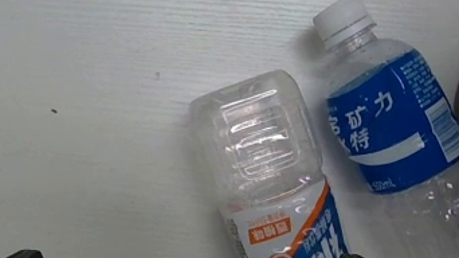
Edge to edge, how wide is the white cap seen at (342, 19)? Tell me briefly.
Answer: About 2.1 cm across.
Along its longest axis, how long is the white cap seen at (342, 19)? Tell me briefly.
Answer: That's around 3.0 cm.
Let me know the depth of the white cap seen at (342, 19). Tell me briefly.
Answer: I'd say 30.2 cm.
